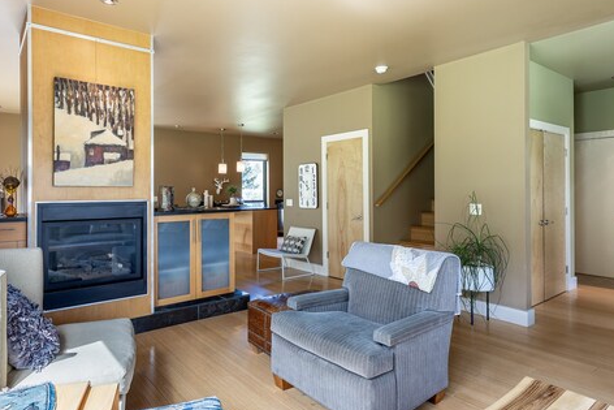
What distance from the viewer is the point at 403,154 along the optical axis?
5.63m

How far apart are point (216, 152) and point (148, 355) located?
719 centimetres

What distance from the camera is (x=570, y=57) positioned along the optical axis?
4.41 metres

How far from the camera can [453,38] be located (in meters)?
3.65

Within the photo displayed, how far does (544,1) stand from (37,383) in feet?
13.3

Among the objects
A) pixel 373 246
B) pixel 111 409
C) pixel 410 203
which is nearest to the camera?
pixel 111 409

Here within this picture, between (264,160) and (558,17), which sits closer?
(558,17)

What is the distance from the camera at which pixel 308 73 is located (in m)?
4.66

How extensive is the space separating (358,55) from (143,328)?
345 cm

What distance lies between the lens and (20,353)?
1.80 metres

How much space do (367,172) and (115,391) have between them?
13.9 ft

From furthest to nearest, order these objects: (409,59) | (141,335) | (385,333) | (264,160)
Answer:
(264,160), (409,59), (141,335), (385,333)

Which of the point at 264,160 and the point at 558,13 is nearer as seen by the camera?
the point at 558,13

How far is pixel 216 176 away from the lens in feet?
31.5

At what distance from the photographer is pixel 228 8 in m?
2.94

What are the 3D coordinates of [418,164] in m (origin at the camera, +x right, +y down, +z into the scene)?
(1.65, -0.61, 5.93)

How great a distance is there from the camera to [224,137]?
9.74 m

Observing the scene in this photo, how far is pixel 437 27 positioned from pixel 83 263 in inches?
143

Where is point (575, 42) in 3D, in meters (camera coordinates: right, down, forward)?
(2.63, -1.61, 3.97)

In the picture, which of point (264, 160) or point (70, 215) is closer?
point (70, 215)

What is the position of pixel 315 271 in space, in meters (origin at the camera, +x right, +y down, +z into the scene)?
(0.11, 1.02, 6.02)

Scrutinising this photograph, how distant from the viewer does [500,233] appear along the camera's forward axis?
158 inches

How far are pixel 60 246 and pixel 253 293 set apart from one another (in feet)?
7.78
